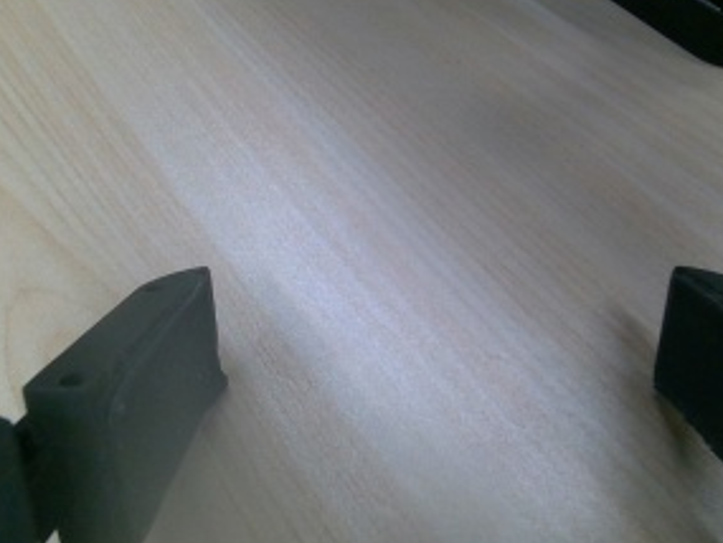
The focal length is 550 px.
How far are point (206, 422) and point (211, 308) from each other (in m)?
0.025

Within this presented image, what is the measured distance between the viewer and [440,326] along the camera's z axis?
10.6 centimetres

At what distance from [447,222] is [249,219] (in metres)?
0.042

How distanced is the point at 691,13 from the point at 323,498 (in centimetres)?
14.0

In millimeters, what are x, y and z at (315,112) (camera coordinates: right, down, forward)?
(-11, -38, 134)

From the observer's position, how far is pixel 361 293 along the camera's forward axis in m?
0.110

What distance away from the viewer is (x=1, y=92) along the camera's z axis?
14.2 centimetres

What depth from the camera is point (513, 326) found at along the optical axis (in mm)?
105

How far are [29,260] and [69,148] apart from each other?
0.030 m

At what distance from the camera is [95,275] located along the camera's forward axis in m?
0.116

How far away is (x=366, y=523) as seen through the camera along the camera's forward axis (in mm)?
91

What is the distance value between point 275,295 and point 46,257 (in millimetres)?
50

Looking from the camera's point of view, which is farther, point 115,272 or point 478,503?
point 115,272

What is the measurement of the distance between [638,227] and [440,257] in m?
0.043

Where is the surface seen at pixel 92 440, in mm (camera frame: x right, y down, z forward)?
(-28, 18, 60)

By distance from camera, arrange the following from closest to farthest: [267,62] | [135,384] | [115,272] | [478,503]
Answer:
[135,384] → [478,503] → [115,272] → [267,62]

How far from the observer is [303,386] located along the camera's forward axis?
10.2 cm

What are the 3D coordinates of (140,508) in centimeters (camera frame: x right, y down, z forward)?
(-2.6, 2.8, 6.7)

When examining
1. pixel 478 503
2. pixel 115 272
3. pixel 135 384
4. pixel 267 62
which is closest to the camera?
pixel 135 384

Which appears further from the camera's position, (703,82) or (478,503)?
(703,82)

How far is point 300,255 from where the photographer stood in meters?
0.115

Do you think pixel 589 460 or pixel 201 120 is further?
pixel 201 120

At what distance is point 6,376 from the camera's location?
10.6 centimetres
